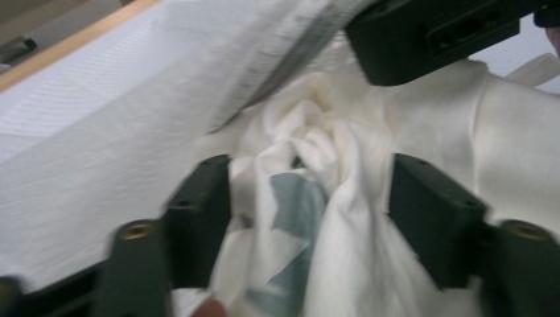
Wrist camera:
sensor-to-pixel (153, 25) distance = 32.0 centimetres.
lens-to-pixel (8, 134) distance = 24.4 centimetres.
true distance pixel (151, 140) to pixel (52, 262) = 9.6 centimetres.
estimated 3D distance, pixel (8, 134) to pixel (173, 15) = 20.0 centimetres.
